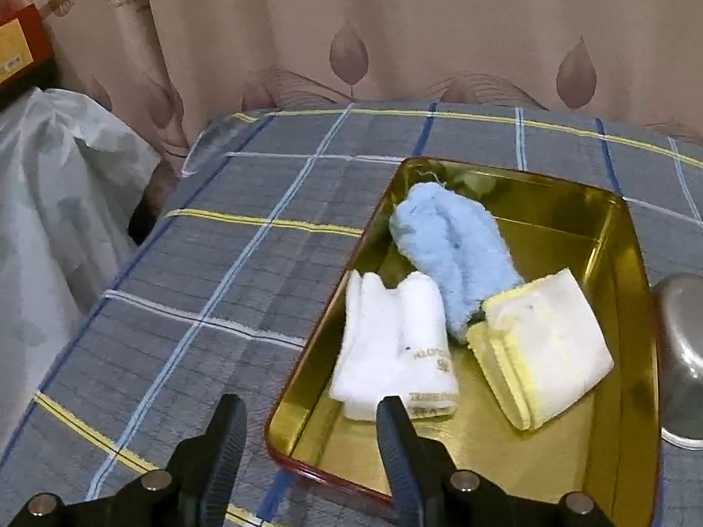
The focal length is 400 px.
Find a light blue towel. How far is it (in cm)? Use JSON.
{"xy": [443, 230], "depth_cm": 24.4}
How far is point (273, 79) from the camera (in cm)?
49.0
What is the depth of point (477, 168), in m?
0.266
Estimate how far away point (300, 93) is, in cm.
49.2
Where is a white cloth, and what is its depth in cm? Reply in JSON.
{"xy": [393, 341], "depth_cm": 20.5}
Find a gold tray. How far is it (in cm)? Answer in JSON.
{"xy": [600, 448], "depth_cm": 15.9}
